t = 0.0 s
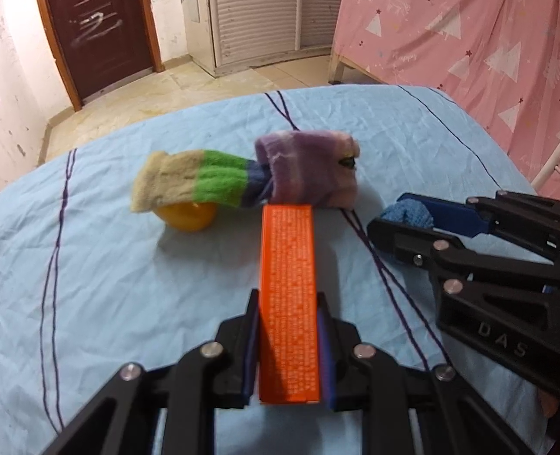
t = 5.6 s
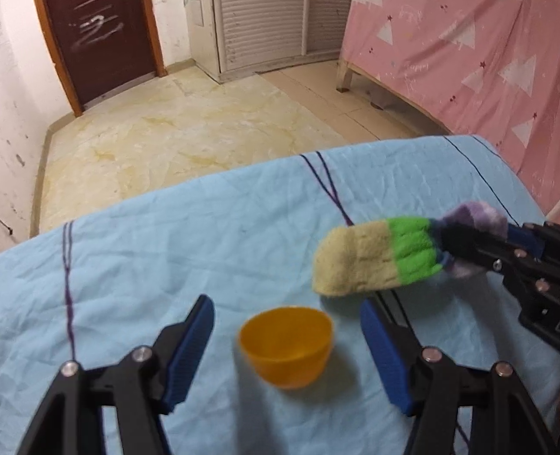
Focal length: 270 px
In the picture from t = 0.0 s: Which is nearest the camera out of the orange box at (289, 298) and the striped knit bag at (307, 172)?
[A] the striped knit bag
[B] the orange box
[B]
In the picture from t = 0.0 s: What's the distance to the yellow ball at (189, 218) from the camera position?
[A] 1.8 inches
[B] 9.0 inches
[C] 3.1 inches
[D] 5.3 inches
[D]
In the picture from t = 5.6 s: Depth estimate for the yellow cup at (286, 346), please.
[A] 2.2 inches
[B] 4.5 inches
[B]
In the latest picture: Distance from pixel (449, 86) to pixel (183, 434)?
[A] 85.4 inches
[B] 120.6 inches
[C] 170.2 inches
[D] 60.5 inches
[D]
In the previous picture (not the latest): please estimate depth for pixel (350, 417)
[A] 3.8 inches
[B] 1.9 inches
[A]
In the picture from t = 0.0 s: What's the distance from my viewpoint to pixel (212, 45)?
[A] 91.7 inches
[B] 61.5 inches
[B]
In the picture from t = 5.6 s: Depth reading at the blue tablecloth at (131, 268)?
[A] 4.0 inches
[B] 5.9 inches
[B]
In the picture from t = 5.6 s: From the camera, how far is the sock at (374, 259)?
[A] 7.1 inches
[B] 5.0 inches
[B]
